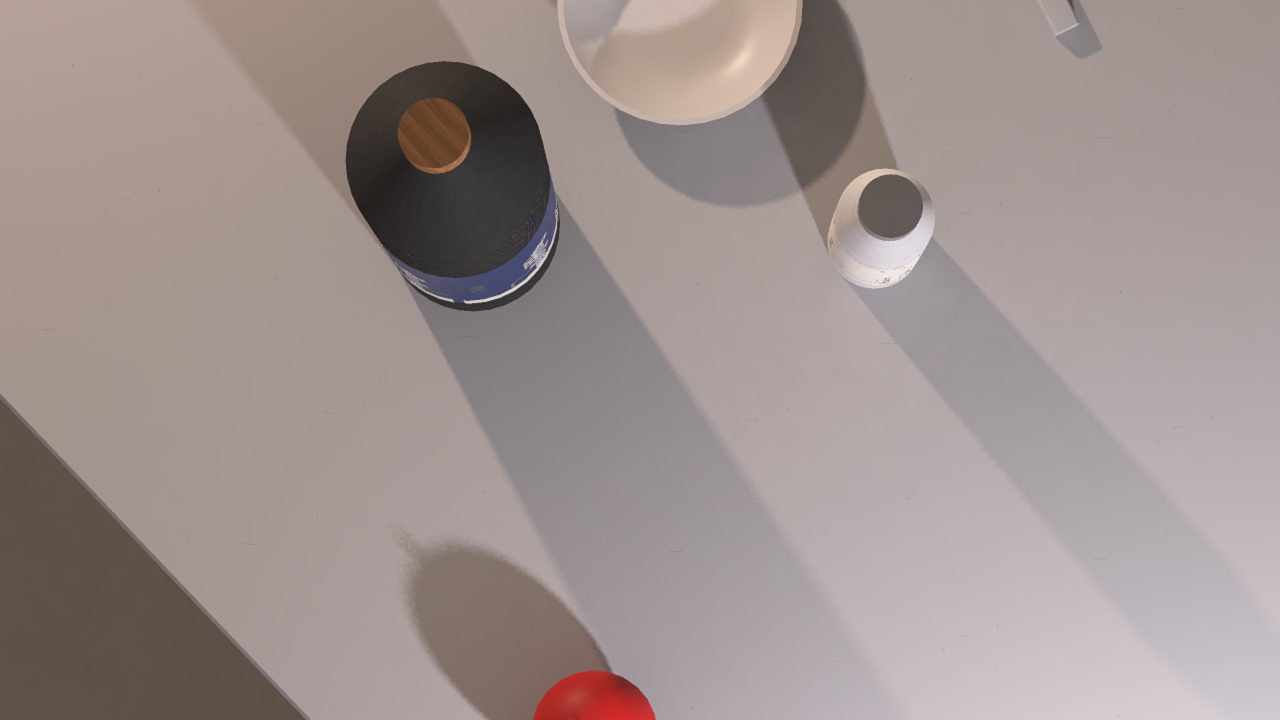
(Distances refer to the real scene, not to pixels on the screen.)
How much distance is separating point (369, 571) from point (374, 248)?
163mm

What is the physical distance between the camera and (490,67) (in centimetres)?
184.7

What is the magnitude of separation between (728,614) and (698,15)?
303 millimetres

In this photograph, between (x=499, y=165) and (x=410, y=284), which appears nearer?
(x=499, y=165)

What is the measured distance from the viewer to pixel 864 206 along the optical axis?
1698 mm

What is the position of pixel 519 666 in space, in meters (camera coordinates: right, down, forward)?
(-0.060, 0.153, 1.820)

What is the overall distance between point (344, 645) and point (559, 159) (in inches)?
10.54

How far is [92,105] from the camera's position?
1.847 metres

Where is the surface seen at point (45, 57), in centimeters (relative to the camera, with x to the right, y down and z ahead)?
(-30.2, -15.4, 184.9)

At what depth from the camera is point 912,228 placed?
66.81 inches

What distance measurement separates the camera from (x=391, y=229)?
1.597 m

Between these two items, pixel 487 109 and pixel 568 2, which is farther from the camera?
pixel 568 2

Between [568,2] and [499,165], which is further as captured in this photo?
[568,2]

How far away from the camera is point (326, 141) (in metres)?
1.844

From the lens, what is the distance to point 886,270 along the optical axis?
175.4cm

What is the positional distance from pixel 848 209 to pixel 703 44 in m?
0.160

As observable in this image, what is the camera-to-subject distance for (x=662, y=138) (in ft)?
6.046
